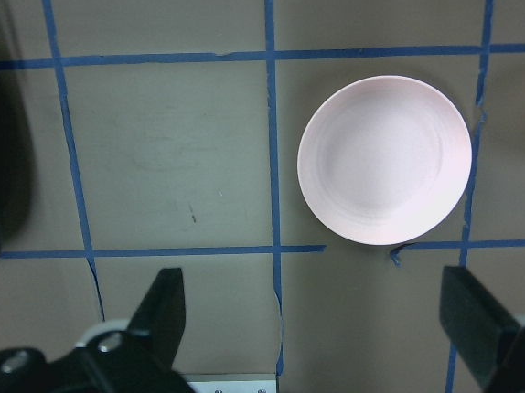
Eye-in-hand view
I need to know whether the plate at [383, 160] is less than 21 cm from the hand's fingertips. No.
